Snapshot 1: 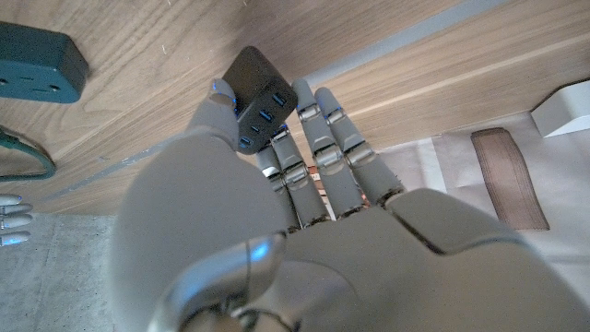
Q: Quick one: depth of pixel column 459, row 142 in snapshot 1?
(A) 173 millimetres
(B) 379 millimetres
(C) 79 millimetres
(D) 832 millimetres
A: B
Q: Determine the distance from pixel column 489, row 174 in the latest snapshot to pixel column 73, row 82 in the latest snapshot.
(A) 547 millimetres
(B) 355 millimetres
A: A
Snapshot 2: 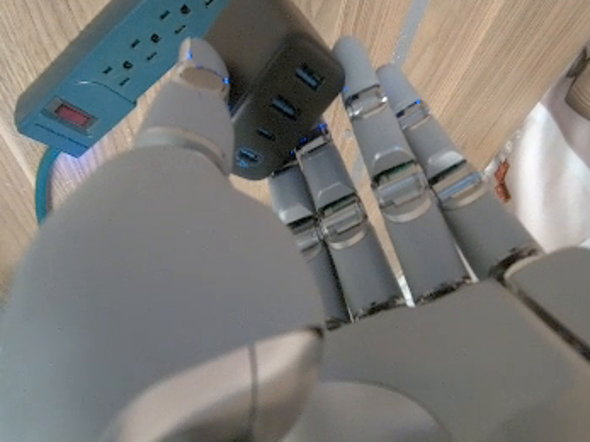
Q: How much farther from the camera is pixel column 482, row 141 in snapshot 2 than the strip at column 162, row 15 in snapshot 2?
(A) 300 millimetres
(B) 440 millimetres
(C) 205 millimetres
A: A
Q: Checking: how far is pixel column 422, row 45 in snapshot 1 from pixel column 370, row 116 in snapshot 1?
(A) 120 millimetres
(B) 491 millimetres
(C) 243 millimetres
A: A
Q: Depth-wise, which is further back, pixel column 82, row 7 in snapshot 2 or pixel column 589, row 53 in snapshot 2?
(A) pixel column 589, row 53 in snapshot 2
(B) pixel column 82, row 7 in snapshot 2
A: A
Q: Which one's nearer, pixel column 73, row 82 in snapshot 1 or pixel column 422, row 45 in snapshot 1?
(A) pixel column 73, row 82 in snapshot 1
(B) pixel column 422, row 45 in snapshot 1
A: A
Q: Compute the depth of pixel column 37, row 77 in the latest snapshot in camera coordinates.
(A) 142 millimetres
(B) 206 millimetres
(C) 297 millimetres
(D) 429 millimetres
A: C
